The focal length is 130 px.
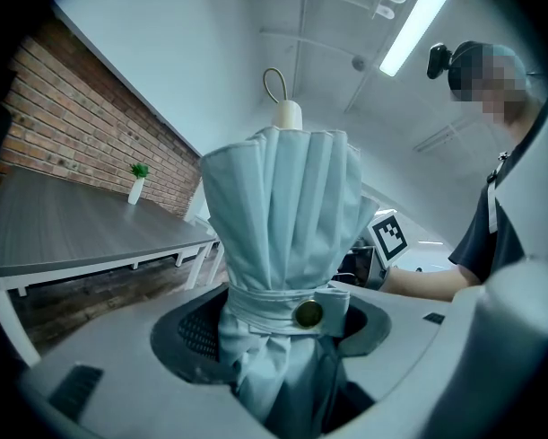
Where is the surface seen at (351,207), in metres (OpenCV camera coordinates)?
(0.048, -0.007, 0.077)

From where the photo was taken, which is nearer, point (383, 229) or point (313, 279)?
point (313, 279)

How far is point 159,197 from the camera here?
1.15 meters

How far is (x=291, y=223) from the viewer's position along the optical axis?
0.07 m

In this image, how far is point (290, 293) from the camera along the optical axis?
71 millimetres

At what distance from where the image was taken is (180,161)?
1234mm

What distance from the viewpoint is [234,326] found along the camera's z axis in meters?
0.07

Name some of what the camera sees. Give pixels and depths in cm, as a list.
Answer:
- folded umbrella (280, 207): 7.4 cm

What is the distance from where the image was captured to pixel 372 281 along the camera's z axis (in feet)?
0.44

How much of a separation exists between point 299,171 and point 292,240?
0.129ft

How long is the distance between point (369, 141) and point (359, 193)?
2467 mm

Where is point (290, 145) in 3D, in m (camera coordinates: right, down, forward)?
(0.009, -0.042, 0.071)

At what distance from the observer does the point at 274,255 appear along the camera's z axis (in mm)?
75

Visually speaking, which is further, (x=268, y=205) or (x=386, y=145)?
(x=386, y=145)

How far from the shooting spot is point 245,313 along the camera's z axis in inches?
2.91

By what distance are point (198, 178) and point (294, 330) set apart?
2002 mm

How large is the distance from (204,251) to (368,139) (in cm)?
262.4

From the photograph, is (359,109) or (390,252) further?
(359,109)
